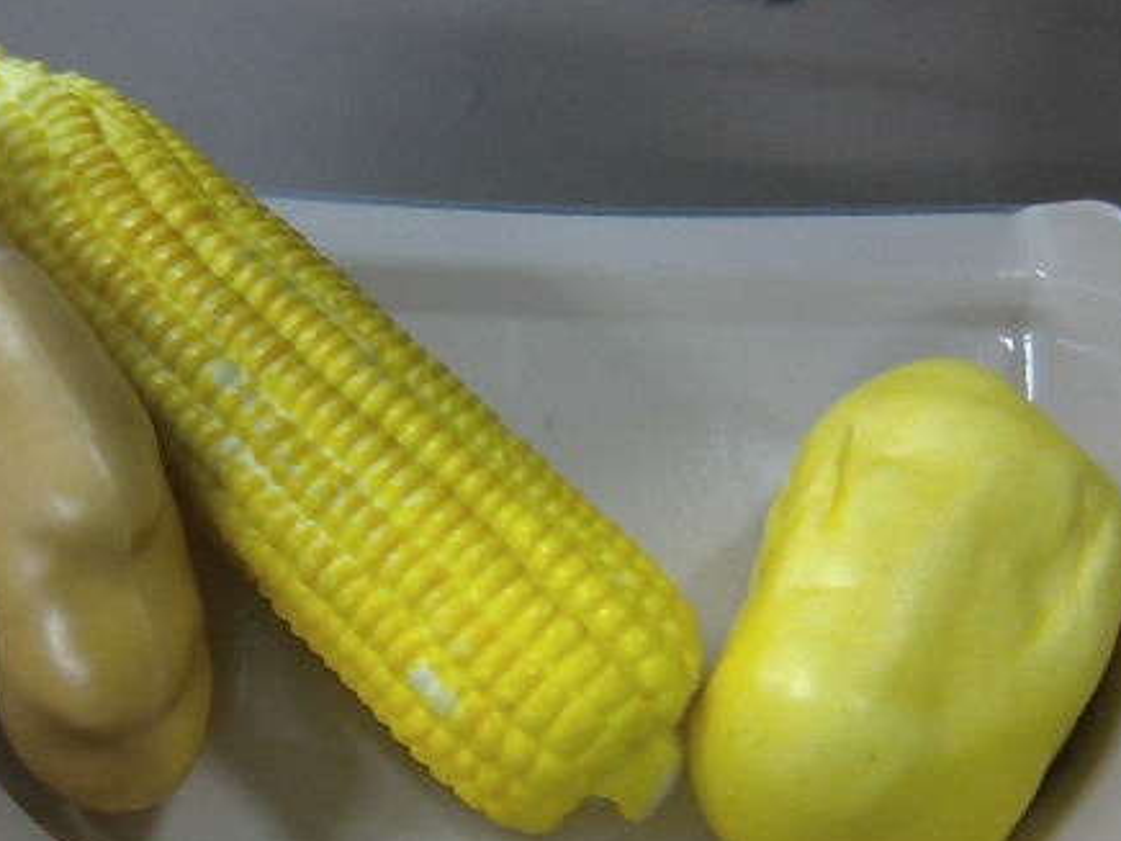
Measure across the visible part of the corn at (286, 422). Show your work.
Real size ≈ 4.6 cm
Endpoints: (198, 511), (389, 320)
Size in the image = √((389 - 198)² + (511 - 320)²) = 270 px
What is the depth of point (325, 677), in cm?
22.2
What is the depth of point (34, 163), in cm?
20.6
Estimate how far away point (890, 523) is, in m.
0.186
